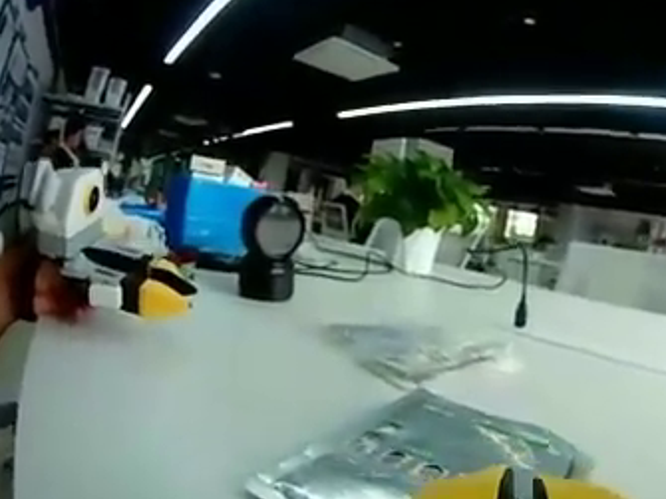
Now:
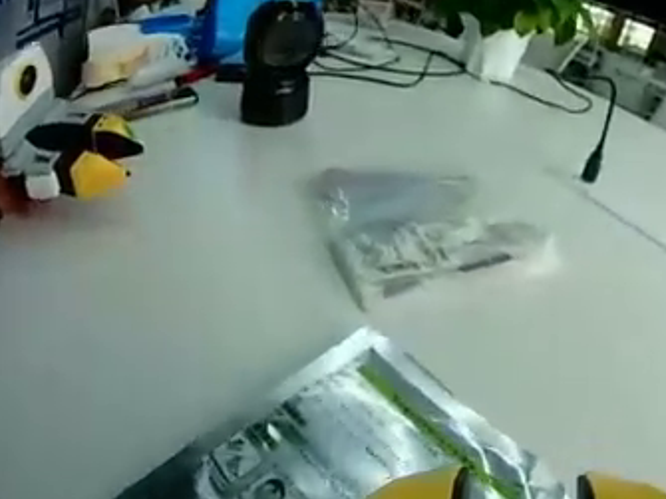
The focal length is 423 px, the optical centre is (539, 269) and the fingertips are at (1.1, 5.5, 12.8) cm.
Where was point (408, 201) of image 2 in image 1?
[403, 338]
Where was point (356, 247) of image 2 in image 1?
[383, 359]
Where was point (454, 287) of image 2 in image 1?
[456, 381]
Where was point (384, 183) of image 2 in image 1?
[379, 330]
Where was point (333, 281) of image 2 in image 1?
[373, 378]
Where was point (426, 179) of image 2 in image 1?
[410, 327]
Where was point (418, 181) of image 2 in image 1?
[406, 328]
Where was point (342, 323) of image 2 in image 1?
[392, 394]
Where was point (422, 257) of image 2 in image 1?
[431, 361]
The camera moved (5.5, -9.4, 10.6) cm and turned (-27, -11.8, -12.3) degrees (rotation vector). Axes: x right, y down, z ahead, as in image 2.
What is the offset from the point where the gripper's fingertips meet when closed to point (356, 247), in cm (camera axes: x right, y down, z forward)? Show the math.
In image 1: (383, 359)
Lens distortion: small
With the camera's turn undone = (383, 359) rotated by (27, 11.8, 12.3) degrees = (481, 131)
Shift in x = 481 - 356 = 125 px
Pixels from centre = 481 - 539 = -58 px
Depth = (focal length * move right - pixels from centre * move ahead) / shift = (423 * 5.5 - (-58) * 10.6) / 125 = (2326.5 - (-614.8)) / 125 = 2941.3 / 125 = 23.5 cm
Right of the camera ~ -10.9 cm
Down from the camera ~ -1.3 cm
From the fingertips = (right, down, depth) - fingertips = (-10.9, -1.3, 23.5) - (1.1, 5.5, 12.8) = (-12.0, -6.8, 10.7) cm
If I closed now, would that point be between the fingertips? no
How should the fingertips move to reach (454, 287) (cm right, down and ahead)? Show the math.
In image 1: (456, 381)
Lens distortion: small
With the camera's turn undone = (456, 381) rotated by (27, 11.8, 12.3) degrees = (545, 168)
Shift in y = 168 - 287 = -119 px
Pixels from centre = 168 - 269 = -101 px
Depth = (focal length * move down - pixels from centre * move ahead) / shift = (423 * (-9.4) - (-101) * 10.6) / (-119) = (-3976.2 - (-1070.6)) / (-119) = -2905.6 / (-119) = 24.4 cm
Right of the camera = (x - centre x) * depth / focal length = (454 - 539) * 24.4 / 423 = -4.9 cm
Down from the camera = (y - centre y) * depth / focal length = (287 - 269) * 24.4 / 423 = 1.0 cm
From the fingertips = (right, down, depth) - fingertips = (-4.9, 1.0, 24.4) - (1.1, 5.5, 12.8) = (-6.0, -4.5, 11.6) cm
If I closed now, would that point be between the fingertips? no
